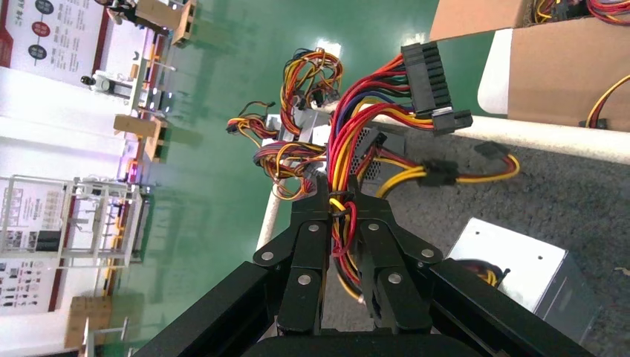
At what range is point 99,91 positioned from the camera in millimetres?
6739

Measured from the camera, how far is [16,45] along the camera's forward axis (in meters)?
6.059

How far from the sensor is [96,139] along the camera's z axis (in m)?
6.849

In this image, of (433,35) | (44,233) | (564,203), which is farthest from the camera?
(44,233)

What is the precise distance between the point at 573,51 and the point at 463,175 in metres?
0.193

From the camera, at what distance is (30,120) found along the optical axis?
621.1cm

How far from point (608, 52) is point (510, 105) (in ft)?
0.337

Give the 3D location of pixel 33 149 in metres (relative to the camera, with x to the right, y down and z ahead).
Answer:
(-5.547, -0.654, 6.277)

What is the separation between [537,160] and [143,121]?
24.704 ft

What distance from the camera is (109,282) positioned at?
7040 mm

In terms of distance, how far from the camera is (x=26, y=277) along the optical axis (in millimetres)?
6440

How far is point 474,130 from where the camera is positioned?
0.396m

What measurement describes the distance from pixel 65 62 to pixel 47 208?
2.974 m

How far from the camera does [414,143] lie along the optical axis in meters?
0.551

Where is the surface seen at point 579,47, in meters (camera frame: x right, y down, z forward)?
(0.281, -0.144, 0.343)

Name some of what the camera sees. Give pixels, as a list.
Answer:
- wide black plug (427, 74)

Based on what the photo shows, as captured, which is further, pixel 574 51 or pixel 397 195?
pixel 397 195

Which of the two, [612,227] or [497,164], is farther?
[497,164]
